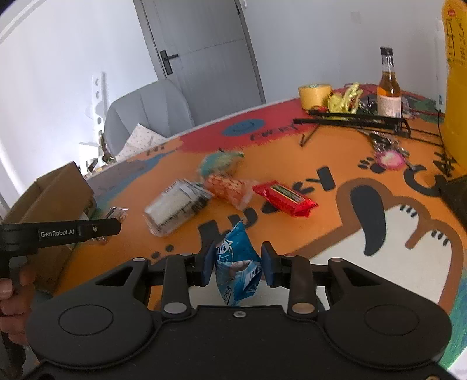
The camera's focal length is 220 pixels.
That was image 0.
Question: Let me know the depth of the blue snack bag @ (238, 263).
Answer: approx. 12.0 centimeters

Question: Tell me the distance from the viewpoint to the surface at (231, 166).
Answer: approx. 30.7 centimeters

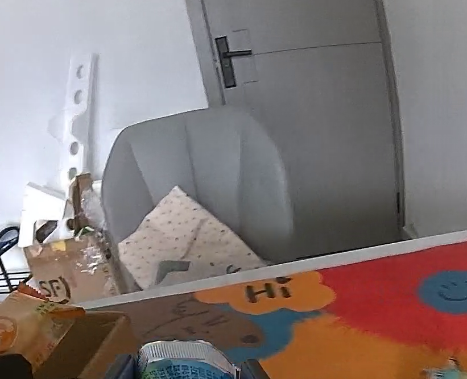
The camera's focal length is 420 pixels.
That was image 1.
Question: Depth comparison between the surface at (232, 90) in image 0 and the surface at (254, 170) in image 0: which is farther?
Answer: the surface at (232, 90) in image 0

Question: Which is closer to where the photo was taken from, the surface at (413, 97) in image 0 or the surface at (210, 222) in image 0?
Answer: the surface at (210, 222) in image 0

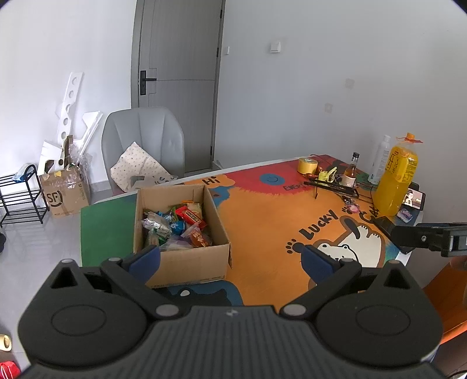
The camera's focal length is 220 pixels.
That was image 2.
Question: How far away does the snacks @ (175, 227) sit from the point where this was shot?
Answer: approx. 44.1 centimeters

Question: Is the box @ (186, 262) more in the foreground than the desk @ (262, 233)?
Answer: yes

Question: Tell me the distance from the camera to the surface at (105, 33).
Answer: approx. 121.7 centimeters

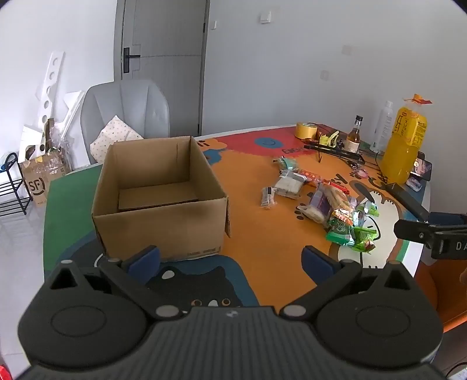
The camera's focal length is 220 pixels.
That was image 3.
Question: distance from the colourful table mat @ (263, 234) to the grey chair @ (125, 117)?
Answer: approx. 100.7 centimeters

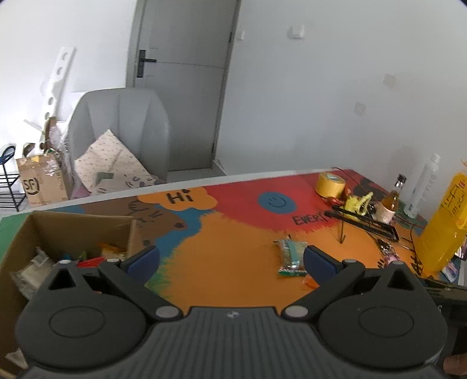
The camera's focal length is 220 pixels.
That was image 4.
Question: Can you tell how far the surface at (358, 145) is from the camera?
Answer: approx. 86.1 centimeters

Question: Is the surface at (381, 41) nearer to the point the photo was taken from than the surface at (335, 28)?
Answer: yes

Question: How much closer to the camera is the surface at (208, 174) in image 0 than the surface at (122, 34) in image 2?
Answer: 101.4 centimeters

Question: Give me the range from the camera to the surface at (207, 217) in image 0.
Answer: approx. 25.0 centimeters

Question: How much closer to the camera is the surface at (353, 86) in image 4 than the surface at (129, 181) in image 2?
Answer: 20.4 centimeters

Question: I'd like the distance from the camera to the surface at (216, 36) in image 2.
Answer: approx. 175.1 centimeters

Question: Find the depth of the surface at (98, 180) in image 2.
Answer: approx. 179.2 centimeters

